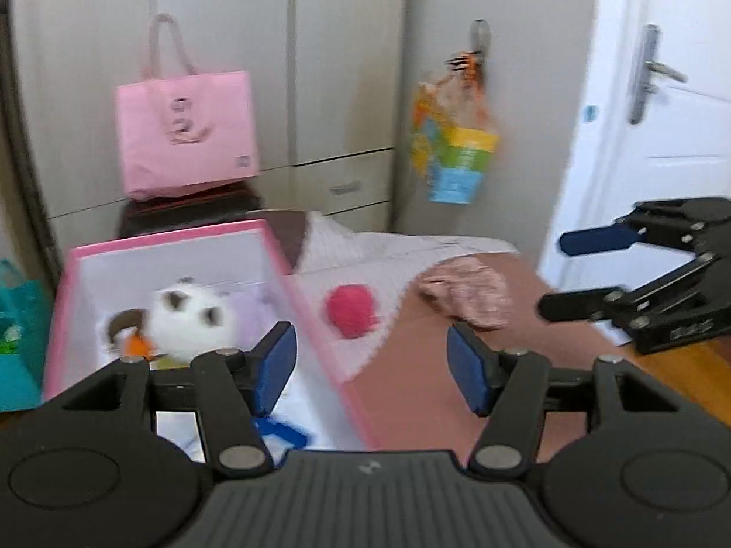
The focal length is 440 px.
Locate a white door and estimate the distance from the camera (mm).
=> (702, 43), 757 millimetres
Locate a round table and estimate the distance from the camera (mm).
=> Not in frame.
What's the depth of the white plush dog in this frame (mm)?
=> 334 millimetres.
How wide is the pink fluffy ball from the gripper's point of view (mm)?
=> 54 millimetres.
At which pixel can you see the pink tote bag, and how far away, in mm?
=> (188, 137), 898 millimetres
